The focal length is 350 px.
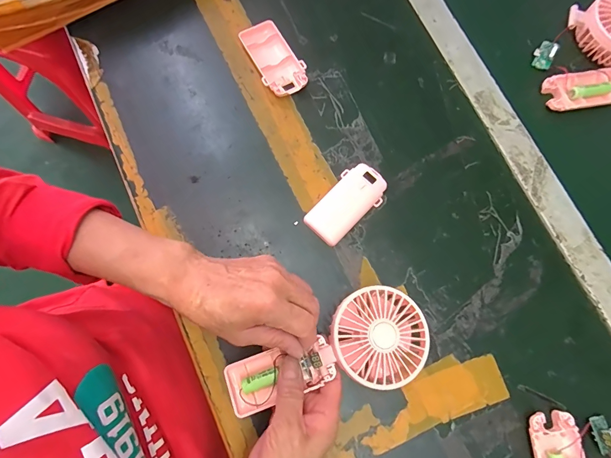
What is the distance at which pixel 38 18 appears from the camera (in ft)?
1.21

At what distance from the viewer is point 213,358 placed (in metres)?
0.34

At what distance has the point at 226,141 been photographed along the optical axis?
392 mm

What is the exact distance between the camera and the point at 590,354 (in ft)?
1.20

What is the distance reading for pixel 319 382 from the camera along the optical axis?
0.32m

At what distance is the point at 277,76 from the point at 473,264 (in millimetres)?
303

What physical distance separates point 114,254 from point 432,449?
338mm

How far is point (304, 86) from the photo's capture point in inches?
15.84

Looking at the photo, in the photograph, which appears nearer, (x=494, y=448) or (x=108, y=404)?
(x=108, y=404)

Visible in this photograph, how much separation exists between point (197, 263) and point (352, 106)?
0.25 metres

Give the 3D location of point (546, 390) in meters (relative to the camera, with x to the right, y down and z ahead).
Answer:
(0.241, 0.162, 0.354)

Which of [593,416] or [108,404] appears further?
[593,416]

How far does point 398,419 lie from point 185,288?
24.0 centimetres

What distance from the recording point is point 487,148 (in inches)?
16.04

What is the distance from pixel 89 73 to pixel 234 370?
1.165 ft

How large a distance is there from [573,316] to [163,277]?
407 mm

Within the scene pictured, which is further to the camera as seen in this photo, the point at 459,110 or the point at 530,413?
the point at 459,110

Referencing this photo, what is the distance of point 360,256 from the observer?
14.77 inches

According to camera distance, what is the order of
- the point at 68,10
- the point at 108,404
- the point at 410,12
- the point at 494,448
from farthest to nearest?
the point at 410,12
the point at 68,10
the point at 494,448
the point at 108,404

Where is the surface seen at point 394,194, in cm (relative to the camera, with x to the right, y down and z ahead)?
(9.9, -3.8, 39.2)

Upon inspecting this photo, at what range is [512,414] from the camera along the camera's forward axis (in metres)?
0.35

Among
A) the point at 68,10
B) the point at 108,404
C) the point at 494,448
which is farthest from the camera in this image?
the point at 68,10

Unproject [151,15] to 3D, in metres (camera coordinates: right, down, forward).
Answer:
(-0.186, -0.259, 0.428)
